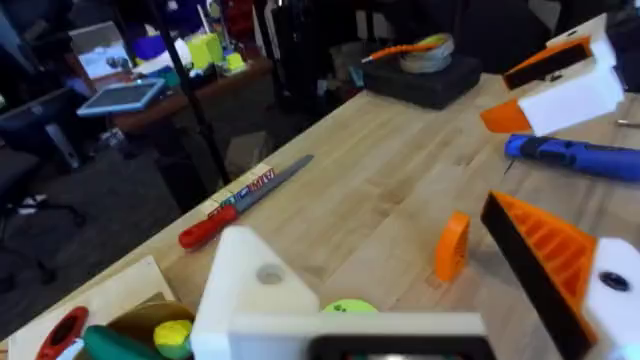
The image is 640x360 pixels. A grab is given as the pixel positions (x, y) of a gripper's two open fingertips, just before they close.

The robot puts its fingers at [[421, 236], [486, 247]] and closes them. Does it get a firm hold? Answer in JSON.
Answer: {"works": true}

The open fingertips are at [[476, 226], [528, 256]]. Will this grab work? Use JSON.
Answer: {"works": false, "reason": "misses"}

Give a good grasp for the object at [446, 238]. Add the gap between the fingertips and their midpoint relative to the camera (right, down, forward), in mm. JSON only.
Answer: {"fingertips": [[427, 235], [478, 246]], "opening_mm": 59, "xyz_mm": [164, 69, 440]}

